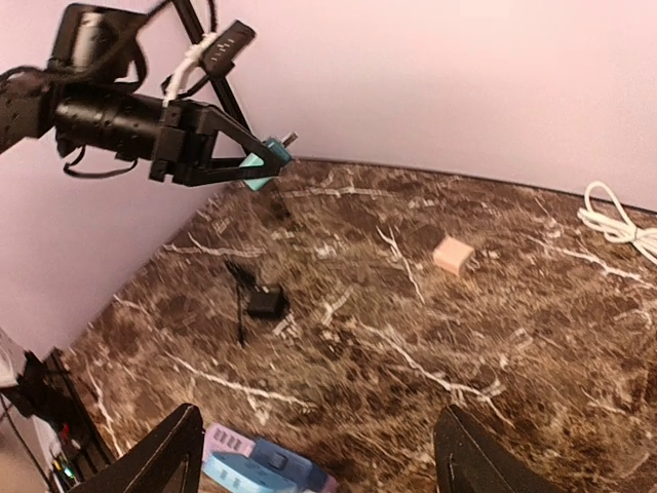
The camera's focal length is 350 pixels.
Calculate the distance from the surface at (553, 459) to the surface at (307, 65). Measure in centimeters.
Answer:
Around 75.7 centimeters
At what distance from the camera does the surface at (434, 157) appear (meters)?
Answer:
Around 0.649 meters
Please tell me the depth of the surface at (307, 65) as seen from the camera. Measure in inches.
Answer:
Around 25.9 inches
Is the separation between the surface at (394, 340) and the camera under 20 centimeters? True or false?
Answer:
False
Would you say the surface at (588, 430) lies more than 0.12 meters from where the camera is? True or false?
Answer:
True
